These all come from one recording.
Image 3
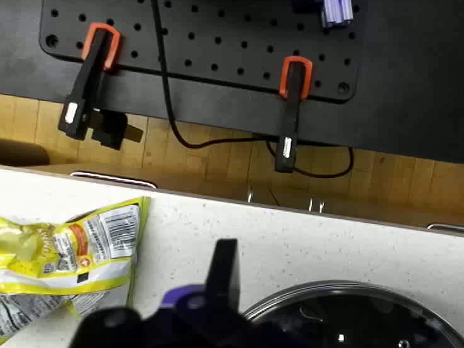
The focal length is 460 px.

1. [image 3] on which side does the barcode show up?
left
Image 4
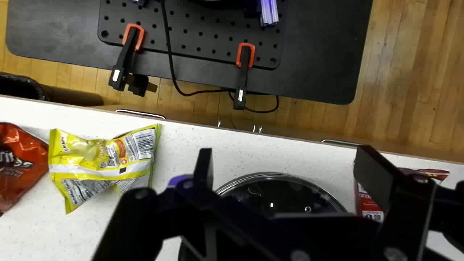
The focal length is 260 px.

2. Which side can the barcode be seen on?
left
